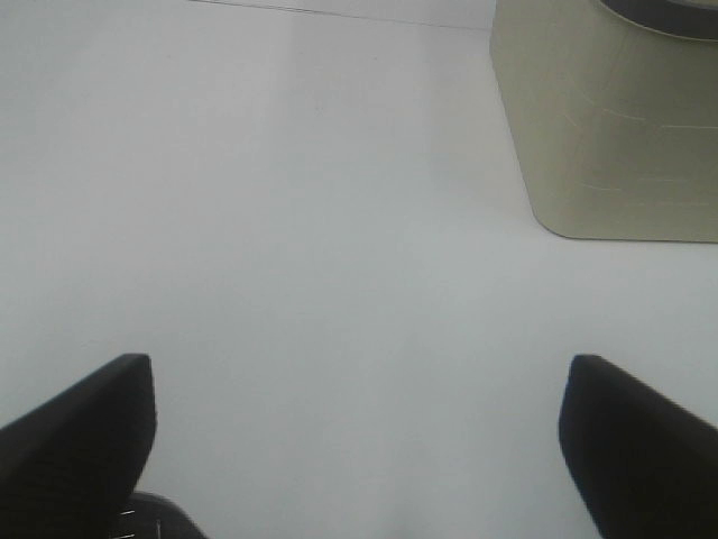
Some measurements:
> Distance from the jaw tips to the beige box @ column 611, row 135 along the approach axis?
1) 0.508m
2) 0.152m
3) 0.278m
3
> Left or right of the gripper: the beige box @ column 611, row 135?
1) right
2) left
1
